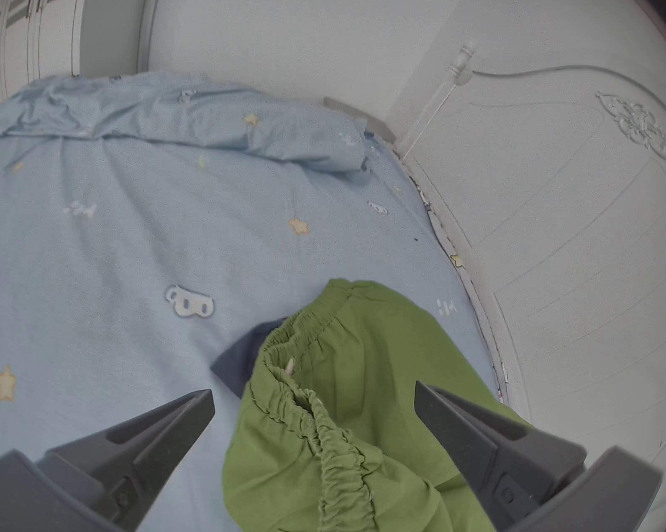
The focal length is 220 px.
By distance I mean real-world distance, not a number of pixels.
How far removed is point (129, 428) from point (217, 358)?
15.4 centimetres

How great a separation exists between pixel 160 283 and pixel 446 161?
0.814 metres

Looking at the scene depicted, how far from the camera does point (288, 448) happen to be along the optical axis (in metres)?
0.109

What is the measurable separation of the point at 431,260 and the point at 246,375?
42.5 centimetres

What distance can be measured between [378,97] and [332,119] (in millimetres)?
945

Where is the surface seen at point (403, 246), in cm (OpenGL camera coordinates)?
(14.3, 4.1, -43.5)

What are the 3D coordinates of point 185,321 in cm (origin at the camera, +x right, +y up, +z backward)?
(-14.6, -5.4, -18.1)

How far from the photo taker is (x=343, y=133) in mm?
502

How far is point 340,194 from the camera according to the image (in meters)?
0.446

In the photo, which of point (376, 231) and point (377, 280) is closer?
point (377, 280)

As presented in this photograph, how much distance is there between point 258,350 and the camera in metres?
0.190

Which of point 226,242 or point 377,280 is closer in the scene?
point 226,242

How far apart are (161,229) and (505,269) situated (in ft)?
2.060

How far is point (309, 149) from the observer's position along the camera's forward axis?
1.414ft

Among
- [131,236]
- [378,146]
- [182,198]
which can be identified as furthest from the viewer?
[378,146]

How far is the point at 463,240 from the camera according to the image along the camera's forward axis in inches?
21.49

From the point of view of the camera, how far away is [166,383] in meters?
0.141

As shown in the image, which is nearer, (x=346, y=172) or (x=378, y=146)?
(x=346, y=172)

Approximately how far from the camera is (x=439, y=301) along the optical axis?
386mm

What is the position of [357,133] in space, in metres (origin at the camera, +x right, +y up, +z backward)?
(0.072, 0.358, -0.543)

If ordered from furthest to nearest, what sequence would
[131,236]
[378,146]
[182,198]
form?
[378,146]
[182,198]
[131,236]

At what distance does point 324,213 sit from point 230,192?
163 millimetres

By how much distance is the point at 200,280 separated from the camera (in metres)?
0.213
